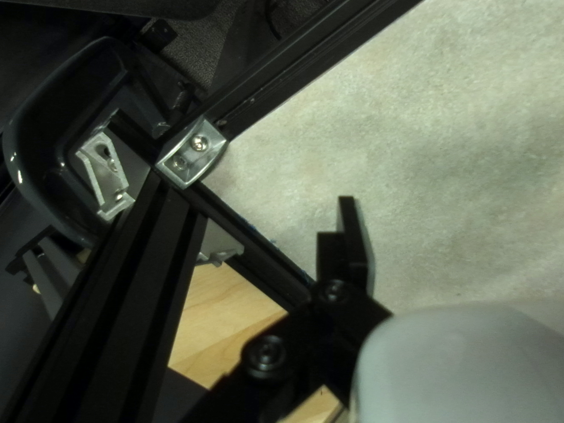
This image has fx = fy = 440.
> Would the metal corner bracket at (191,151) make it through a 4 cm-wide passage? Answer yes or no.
Yes.
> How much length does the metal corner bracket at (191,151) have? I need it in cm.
Approx. 3.5 cm.
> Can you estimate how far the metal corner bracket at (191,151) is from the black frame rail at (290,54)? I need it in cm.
Approx. 7.0 cm.
